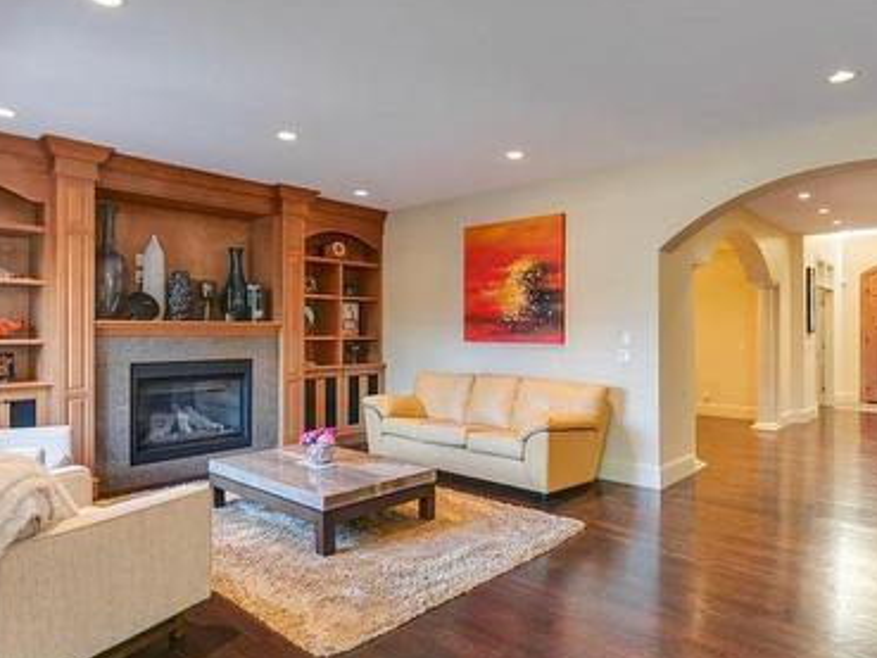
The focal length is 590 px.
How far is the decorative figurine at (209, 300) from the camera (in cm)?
545.3
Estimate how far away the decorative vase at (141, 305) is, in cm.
484.8
